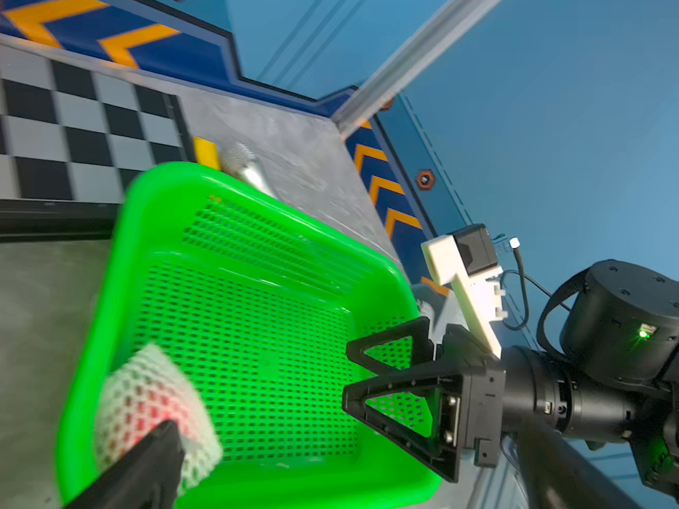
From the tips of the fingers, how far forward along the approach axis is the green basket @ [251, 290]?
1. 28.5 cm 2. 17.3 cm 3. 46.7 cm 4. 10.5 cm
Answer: 1
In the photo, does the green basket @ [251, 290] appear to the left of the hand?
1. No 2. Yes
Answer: 2
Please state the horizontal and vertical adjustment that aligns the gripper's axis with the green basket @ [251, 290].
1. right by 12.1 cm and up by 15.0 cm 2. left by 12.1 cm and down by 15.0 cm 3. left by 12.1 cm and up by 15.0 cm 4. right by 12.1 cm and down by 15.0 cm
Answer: 2
